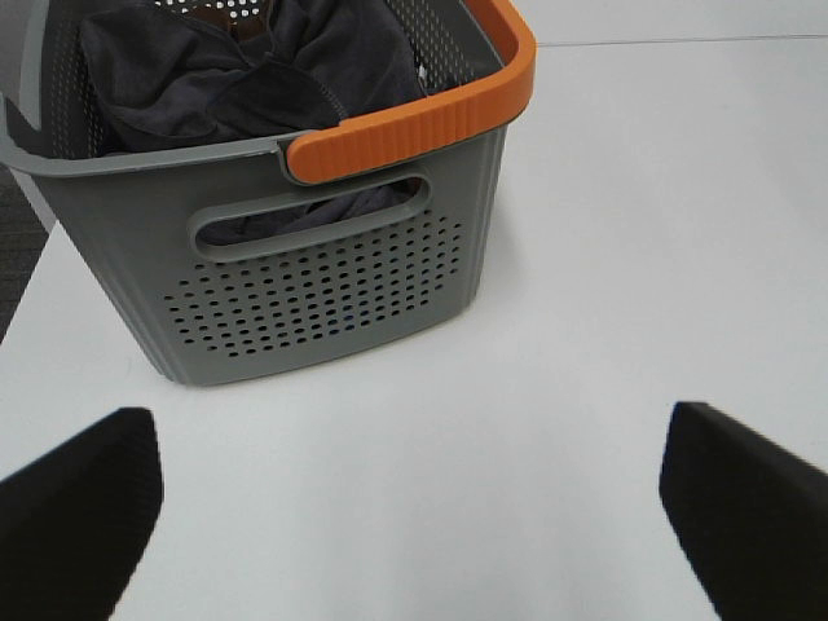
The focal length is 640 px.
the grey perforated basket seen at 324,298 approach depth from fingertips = 9.4 inches.
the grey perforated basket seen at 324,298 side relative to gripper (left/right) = Left.
